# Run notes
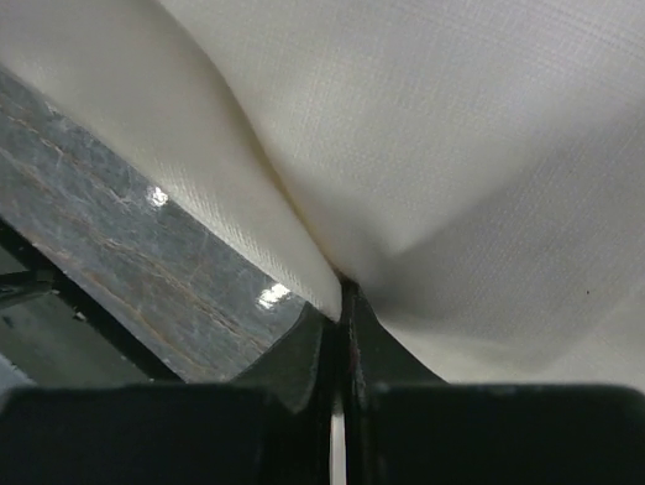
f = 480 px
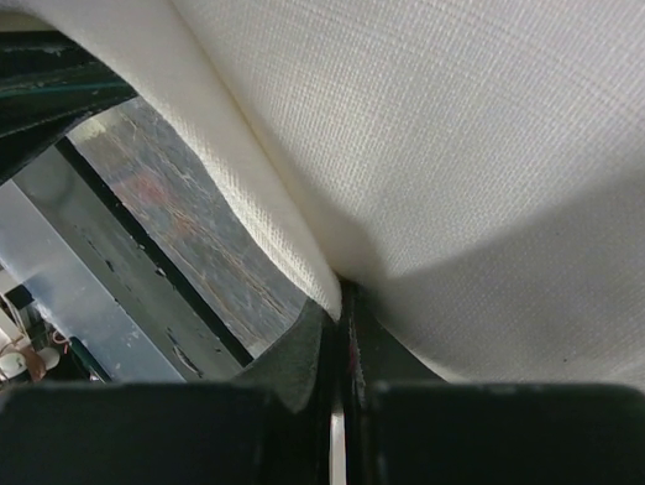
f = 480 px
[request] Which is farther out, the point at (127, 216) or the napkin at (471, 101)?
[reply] the point at (127, 216)
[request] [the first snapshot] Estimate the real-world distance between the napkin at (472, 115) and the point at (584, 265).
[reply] 44 millimetres
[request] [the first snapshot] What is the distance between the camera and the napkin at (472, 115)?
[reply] 98 millimetres
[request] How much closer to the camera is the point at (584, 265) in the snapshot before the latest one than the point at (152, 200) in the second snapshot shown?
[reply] 114 millimetres
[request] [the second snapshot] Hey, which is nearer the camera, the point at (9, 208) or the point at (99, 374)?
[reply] the point at (9, 208)
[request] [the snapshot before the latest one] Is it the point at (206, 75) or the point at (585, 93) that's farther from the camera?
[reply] the point at (206, 75)
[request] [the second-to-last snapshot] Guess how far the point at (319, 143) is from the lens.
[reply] 110 millimetres
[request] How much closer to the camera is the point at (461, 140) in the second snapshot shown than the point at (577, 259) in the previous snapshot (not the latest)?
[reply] 21 millimetres
